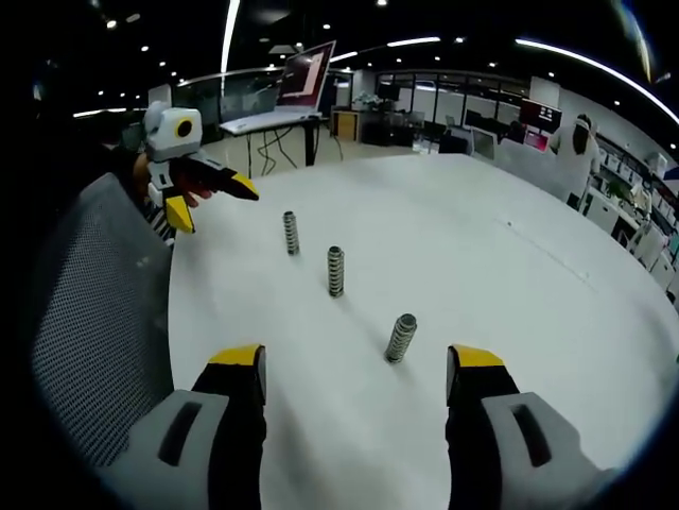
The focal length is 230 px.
The spot at (214, 219) is at a depth of thirty-seven centimetres.
Measured from the camera, the farther of the spot at (335, 101) and the spot at (379, 397) is the spot at (335, 101).
The distance between the lens and the spot at (511, 259) is twenty-nine centimetres.
Between the spot at (492, 91) and the spot at (212, 101), the greater distance from the camera belongs to the spot at (212, 101).
